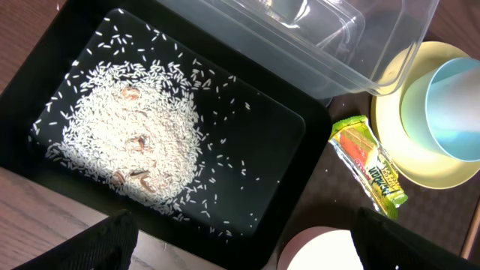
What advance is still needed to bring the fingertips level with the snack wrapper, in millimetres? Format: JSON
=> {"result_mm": 187}
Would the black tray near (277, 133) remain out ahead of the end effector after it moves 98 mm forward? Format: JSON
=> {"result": true}
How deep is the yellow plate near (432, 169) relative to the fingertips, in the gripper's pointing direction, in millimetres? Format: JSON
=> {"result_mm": 195}
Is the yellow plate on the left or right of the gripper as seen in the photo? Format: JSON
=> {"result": "right"}
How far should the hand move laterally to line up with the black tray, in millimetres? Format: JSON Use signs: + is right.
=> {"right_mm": 42}
